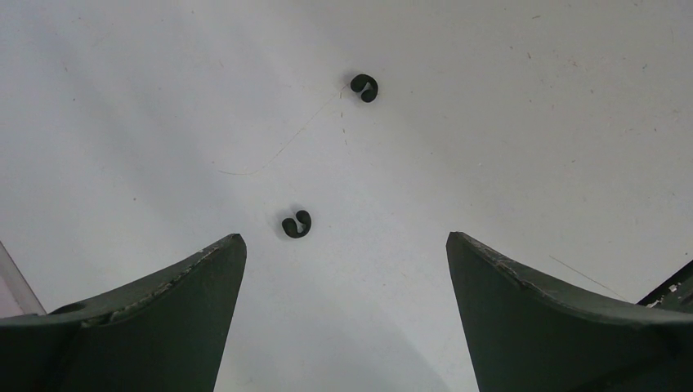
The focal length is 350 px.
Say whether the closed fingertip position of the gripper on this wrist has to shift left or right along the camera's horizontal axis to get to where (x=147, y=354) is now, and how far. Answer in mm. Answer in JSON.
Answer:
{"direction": "left", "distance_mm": 44}

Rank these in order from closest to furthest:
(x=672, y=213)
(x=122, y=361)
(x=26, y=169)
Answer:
(x=122, y=361) < (x=672, y=213) < (x=26, y=169)

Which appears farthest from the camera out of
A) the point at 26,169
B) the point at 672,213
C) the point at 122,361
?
the point at 26,169

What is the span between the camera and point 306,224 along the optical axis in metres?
0.324

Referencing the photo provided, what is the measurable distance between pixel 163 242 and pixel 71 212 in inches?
4.26

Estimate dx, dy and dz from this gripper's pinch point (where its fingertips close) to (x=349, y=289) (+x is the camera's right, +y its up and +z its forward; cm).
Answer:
(0.2, -6.5, 17.1)

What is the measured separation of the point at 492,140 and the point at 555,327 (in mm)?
272

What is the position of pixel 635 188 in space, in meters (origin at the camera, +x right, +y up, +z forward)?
(0.246, 0.007, 0.299)

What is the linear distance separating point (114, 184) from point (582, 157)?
1.470 feet

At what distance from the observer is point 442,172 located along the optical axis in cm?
31.9

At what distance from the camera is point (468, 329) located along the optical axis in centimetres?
12.4

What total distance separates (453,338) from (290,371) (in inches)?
5.91

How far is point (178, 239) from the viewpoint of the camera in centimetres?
34.3

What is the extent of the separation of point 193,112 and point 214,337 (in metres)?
0.292

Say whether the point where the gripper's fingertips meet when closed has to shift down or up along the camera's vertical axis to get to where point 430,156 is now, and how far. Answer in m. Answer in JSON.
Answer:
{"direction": "up", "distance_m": 0.056}

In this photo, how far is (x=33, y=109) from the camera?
0.376 metres

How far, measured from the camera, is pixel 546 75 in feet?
1.035

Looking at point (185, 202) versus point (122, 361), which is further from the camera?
point (185, 202)

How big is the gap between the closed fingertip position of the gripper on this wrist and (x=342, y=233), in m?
0.176

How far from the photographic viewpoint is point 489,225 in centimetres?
31.0

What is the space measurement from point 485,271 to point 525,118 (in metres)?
0.255

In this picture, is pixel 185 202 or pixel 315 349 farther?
pixel 185 202

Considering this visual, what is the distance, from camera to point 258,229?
1.097 feet

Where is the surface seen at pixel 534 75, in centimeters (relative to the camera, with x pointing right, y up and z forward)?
(16.8, 11.0, 31.7)

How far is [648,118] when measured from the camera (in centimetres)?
30.3

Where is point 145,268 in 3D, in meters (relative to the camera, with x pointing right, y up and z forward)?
(-0.201, -0.071, 0.345)
